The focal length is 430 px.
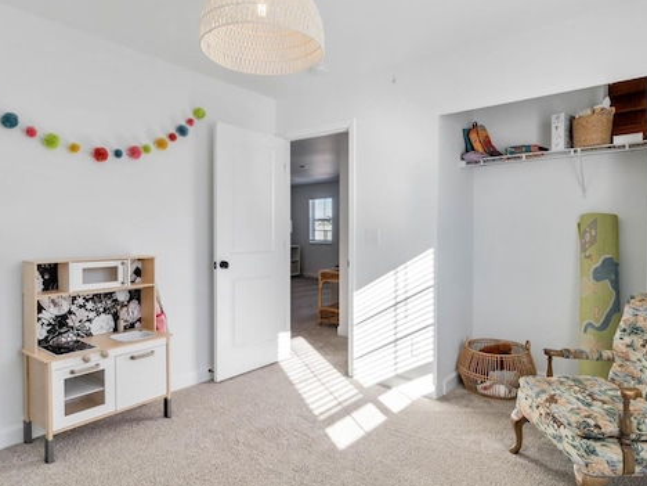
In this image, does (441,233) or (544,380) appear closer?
(544,380)

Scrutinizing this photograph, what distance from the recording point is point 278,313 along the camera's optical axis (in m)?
3.98

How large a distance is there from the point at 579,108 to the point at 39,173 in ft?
11.7

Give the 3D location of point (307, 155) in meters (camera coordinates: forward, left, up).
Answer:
(7.02, 0.25, 1.41)

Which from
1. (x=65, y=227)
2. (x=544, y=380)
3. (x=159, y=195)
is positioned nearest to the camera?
(x=544, y=380)

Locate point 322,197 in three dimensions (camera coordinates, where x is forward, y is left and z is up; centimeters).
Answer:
(1041, 1, 109)

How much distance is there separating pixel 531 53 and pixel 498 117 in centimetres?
73

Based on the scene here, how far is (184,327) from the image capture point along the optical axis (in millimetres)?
3398

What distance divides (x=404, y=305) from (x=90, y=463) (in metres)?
2.22

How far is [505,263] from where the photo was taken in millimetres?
3412

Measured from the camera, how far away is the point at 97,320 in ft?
9.52

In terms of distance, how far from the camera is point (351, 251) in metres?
3.54

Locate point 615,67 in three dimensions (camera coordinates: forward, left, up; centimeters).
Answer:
(240, -164, 98)

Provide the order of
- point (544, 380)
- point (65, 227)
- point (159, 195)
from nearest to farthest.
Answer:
point (544, 380) < point (65, 227) < point (159, 195)

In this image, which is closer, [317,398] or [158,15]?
[158,15]

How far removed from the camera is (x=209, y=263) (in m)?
3.57

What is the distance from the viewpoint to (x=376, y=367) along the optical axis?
345cm

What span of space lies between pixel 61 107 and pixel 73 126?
13 centimetres

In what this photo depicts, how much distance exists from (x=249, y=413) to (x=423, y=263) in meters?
1.61

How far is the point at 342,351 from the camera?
436 centimetres

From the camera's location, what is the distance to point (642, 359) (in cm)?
210

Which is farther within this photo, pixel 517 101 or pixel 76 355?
pixel 517 101

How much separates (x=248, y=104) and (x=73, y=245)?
74.1 inches
